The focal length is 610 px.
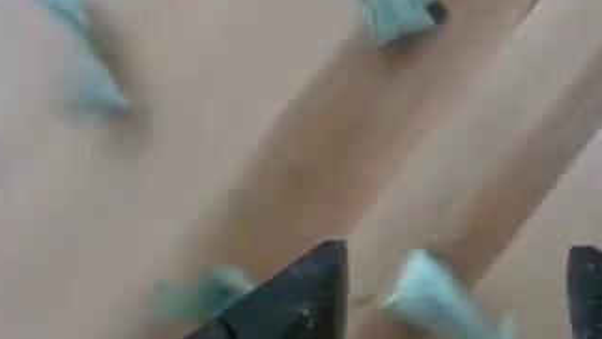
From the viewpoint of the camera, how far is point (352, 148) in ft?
0.682

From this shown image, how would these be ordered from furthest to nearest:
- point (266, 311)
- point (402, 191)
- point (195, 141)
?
point (195, 141), point (402, 191), point (266, 311)

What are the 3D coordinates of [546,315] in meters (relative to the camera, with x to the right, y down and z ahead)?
(0.078, 0.047, 0.183)

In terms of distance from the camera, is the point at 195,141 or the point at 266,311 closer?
the point at 266,311

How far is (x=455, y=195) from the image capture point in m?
0.197

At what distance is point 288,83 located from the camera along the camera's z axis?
21.7 centimetres

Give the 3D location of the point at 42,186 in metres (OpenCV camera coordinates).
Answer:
(-0.089, 0.006, 0.232)

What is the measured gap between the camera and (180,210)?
0.219m

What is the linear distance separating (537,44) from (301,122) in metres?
0.086

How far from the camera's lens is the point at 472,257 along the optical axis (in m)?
0.192

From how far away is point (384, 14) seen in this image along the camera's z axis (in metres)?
0.211

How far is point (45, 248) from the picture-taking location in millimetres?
228

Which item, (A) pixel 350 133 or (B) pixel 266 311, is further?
(A) pixel 350 133

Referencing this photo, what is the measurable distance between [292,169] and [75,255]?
8.1cm

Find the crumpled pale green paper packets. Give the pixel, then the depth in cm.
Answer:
(455,324), 18.9 cm

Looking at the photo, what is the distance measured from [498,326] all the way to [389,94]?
0.281 feet

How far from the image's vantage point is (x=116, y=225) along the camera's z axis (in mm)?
223

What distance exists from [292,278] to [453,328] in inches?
4.55
